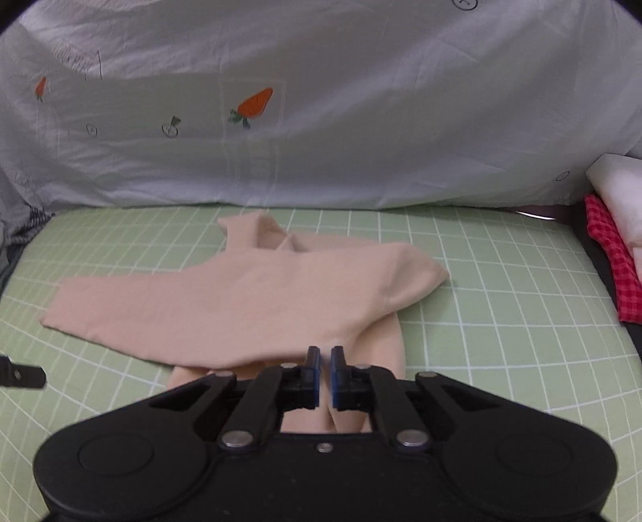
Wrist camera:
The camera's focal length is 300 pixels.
Can you tell how far point (343, 335) is from the camera? Roughly is fine. Tell me briefly. 9 in from the camera.
Would you say point (204, 256) or point (319, 316) is farther from the camera? Answer in a sentence. It would be point (204, 256).
So how far away from us is point (258, 78) in this picture? Roughly is fine. Tell me briefly. Roughly 11 in from the viewpoint.
What's the z-distance of point (458, 341) from the camera? Roughly is fine. Answer in a sentence. I'd say 10 in.
Can you tell how far point (363, 178) is from the camera? Roughly is fine. Tell me briefly. Roughly 15 in.
I want to know how far point (366, 217) is from the camera. Roughly is fine. Answer in a sentence. The depth is 15 in.
